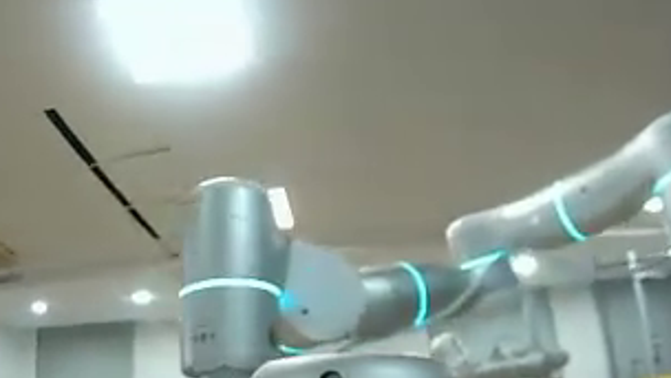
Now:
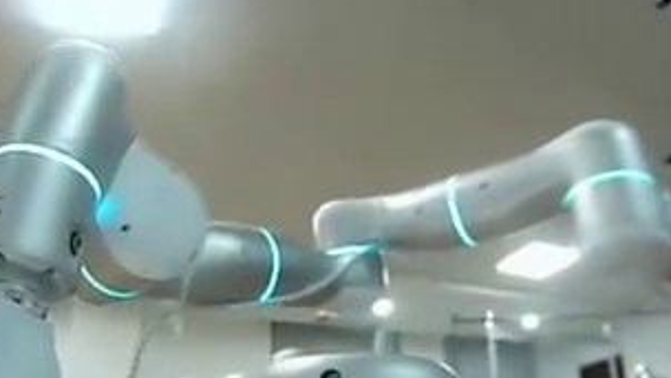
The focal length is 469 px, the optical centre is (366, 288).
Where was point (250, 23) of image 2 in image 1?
[335, 34]
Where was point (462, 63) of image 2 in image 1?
[546, 22]
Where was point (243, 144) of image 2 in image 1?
[361, 143]
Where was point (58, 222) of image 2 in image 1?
[258, 329]
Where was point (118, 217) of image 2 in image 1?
[297, 304]
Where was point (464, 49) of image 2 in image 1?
[544, 9]
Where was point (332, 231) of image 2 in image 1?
[463, 245]
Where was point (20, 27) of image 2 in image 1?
[114, 91]
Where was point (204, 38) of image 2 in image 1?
[295, 58]
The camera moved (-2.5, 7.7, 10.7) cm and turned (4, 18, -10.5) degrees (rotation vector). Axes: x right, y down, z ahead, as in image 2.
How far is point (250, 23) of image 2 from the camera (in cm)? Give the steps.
Same point in image 1: (335, 34)
Lens distortion: too large to triangulate
Estimated depth ≈ 181.7 cm
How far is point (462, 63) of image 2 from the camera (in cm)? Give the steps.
Same point in image 1: (546, 22)
Lens distortion: too large to triangulate
Estimated depth ≈ 208.7 cm
